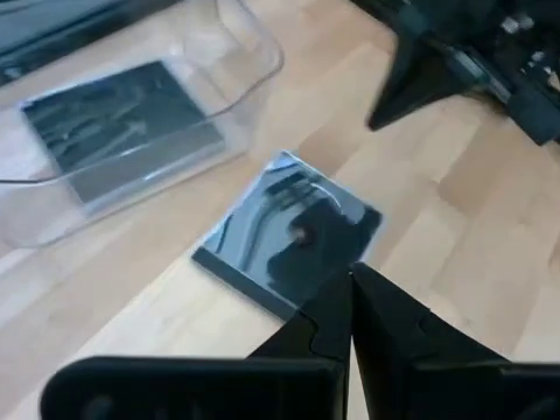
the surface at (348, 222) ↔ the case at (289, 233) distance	6 centimeters.
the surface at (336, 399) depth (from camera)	4 centimeters.
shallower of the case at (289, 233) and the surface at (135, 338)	The surface at (135, 338).
